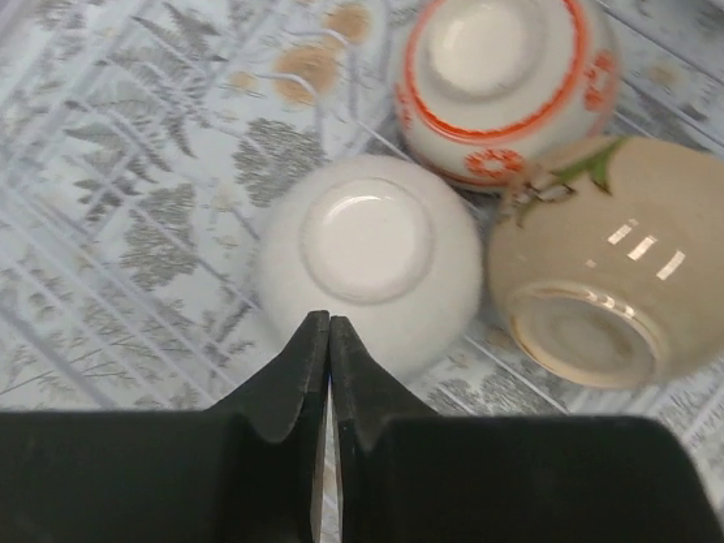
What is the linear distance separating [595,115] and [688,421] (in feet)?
0.598

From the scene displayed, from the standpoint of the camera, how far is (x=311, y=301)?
0.714ft

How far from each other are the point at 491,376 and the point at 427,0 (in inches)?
9.28

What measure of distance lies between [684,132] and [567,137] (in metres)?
0.119

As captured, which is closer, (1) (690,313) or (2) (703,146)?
(1) (690,313)

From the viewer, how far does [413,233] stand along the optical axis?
215mm

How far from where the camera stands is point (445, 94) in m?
0.232

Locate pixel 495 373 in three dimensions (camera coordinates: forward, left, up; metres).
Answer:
(0.303, -0.077, -0.059)

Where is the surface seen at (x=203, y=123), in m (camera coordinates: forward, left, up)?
(0.326, 0.103, 0.097)

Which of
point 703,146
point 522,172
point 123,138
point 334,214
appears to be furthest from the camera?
point 123,138

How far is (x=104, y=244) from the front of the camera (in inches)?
12.79

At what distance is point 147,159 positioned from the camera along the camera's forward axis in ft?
1.072

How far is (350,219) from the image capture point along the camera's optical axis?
0.712 feet

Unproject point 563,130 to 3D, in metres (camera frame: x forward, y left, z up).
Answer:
(0.234, -0.090, 0.063)

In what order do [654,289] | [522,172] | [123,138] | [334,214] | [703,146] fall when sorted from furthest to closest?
[123,138], [703,146], [522,172], [334,214], [654,289]

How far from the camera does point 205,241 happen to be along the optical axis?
12.62 inches

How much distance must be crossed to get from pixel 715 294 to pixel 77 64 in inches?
15.13

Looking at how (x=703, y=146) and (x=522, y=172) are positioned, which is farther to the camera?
(x=703, y=146)

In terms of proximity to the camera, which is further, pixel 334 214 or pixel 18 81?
pixel 18 81

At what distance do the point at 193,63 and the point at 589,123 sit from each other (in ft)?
0.802

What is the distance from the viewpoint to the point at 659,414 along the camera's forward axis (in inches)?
11.45

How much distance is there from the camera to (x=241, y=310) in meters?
0.316

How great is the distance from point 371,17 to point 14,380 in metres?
0.332
